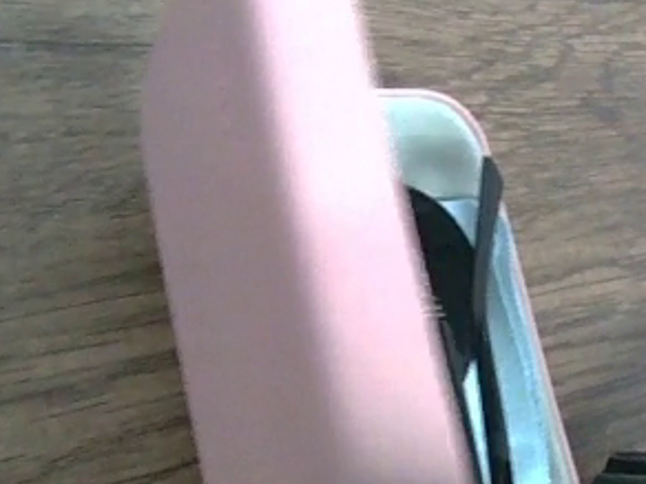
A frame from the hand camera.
### Depth-wise, how much farther is the spot at pixel (392, 1) than the spot at pixel (268, 20)?
11.7 cm

### What is the depth value of the spot at pixel (131, 253)?
17.8 cm

### Measure how much further back the spot at pixel (609, 153) is relative to the spot at pixel (472, 133).
3.9 cm

### Is the spot at pixel (633, 394) nearer than 10 cm to the camera or not?
no

### The spot at pixel (576, 432) — depth?
21.1 cm

### Measure how far the spot at pixel (609, 153) and the spot at pixel (633, 394) are from each other.
7.0 cm

### Tell me the distance between the spot at pixel (576, 432) and the spot at pixel (392, 1).
12.0 cm

